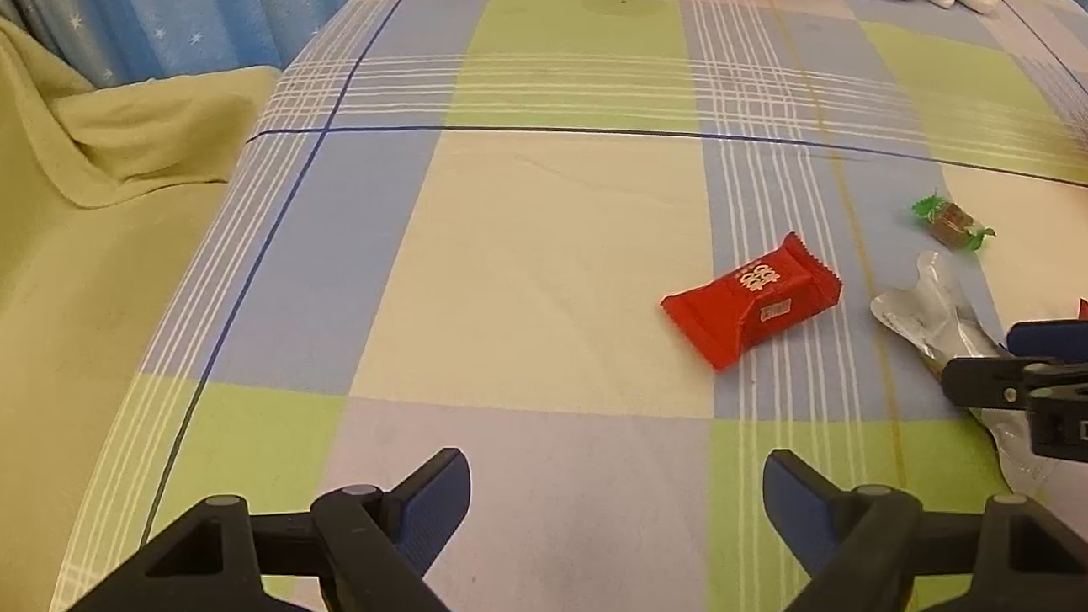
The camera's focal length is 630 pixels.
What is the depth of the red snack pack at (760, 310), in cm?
25.5
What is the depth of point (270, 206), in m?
0.30
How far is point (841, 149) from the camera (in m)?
0.34
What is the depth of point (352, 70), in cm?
38.1
